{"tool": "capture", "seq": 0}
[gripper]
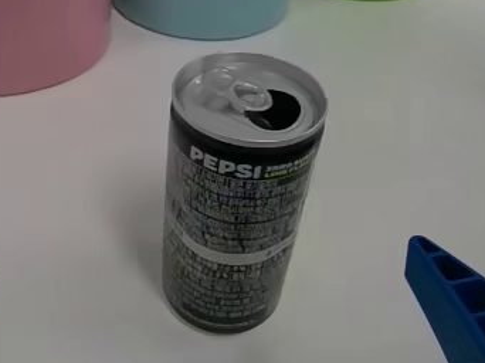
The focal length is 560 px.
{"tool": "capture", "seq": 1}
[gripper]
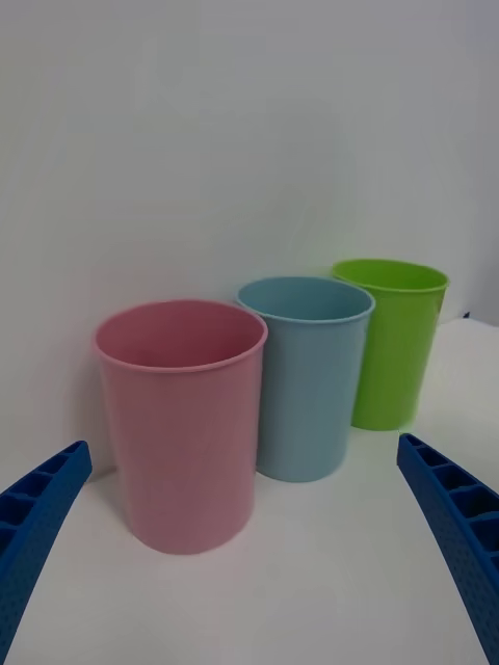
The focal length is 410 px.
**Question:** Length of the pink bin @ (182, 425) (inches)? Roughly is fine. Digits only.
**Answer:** 11

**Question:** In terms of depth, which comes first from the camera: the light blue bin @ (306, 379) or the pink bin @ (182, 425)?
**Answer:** pink bin

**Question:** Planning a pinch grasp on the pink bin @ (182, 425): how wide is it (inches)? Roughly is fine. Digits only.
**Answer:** 6

